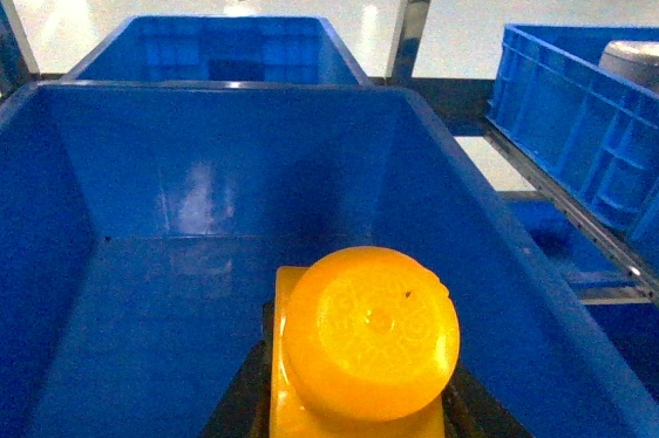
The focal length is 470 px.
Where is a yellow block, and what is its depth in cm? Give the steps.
Pixel: (367, 336)
Endpoints: (271, 385), (445, 385)
Size in pixels = 445 - 271 = 174 px
True size ≈ 2.7 cm
Distance from the camera = focal length · true size / size in pixels = 470 · 2.7 / 174 = 7.3 cm
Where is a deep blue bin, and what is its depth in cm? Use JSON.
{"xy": [151, 47], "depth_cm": 79.8}
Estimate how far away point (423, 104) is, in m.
0.44
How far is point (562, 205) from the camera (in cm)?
70.1
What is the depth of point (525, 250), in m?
0.26
